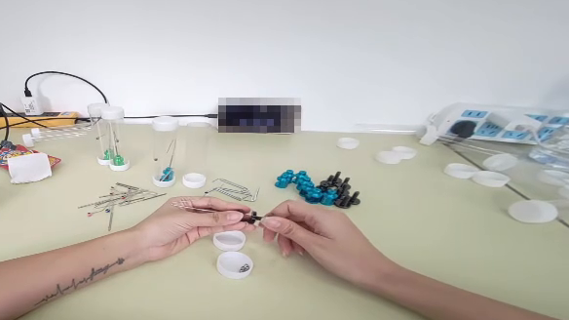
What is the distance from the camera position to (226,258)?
0.311 m

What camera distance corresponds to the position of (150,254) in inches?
10.92

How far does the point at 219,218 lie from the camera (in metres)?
0.315

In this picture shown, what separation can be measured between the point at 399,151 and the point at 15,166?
658 millimetres

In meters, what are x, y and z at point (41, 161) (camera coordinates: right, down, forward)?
(-0.387, -0.005, 0.417)

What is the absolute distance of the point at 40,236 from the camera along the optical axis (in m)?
0.283

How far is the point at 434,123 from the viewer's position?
0.759m

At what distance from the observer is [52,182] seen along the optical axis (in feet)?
1.252

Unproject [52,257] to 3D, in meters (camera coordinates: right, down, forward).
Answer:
(-0.191, 0.114, 0.211)

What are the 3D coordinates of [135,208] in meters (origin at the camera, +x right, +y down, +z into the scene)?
(-0.186, 0.085, 0.373)

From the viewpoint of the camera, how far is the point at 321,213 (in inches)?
12.92

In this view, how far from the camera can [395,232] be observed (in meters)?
0.445

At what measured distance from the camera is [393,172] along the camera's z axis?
0.601 metres

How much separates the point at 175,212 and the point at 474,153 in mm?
598
